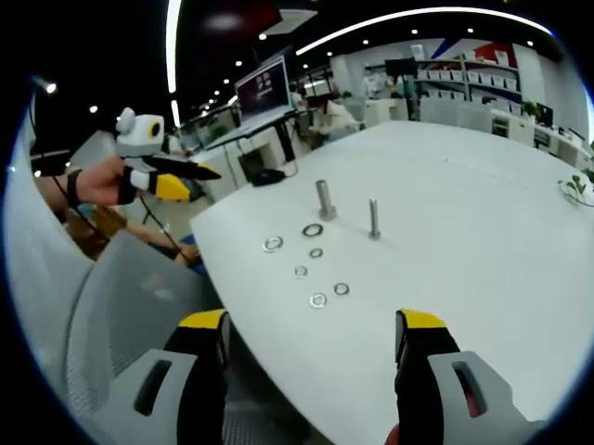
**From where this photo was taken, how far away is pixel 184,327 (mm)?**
105 mm.

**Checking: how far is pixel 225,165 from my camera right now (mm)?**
1943 mm.

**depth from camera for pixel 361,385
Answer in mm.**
126 mm.

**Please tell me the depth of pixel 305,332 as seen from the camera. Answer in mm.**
187 mm.

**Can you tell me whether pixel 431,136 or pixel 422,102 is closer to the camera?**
Pixel 431,136.

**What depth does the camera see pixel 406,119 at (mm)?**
3270 mm.

